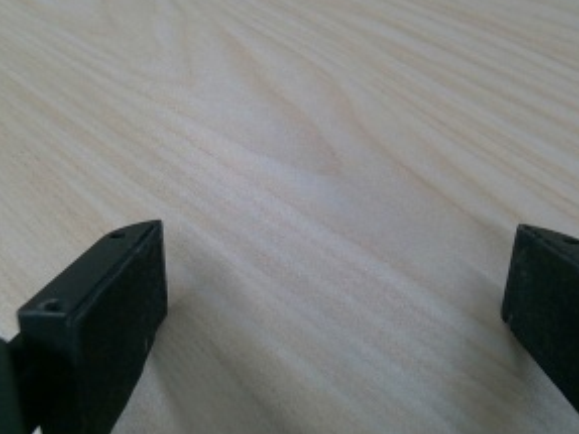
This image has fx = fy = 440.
Operator: am i right that the spot at <194, 418> is further from camera than the spot at <414, 23>
Return a boolean.
Robot: false
Operator: depth from camera for the spot at <384, 146>
(Unit: inches) A rough figure will do. Tell me briefly.
Robot: Close to 5 in.
Operator: Along the viewing direction, how far away is the spot at <233, 372> in inches? A rough figure will do. Tell me briefly.
Robot: Estimated at 4 in.
Operator: So which is further, the spot at <483, 83> or the spot at <218, 227>? Tell me briefly.
Robot: It's the spot at <483, 83>.
Operator: Report the point-to-point distance between the spot at <337, 37> and the spot at <218, 227>. (Unit: inches) A rough figure will do. Tell me briefly.
Robot: Just about 3 in.
Operator: Checking: how far is the spot at <233, 372> from the spot at <384, 146> in inches? A rough figure will do. Tell me briefly.
Robot: My estimate is 3 in.
Operator: Is the separation between the spot at <337, 37> and the camera under 10 in? Return a boolean.
Robot: true
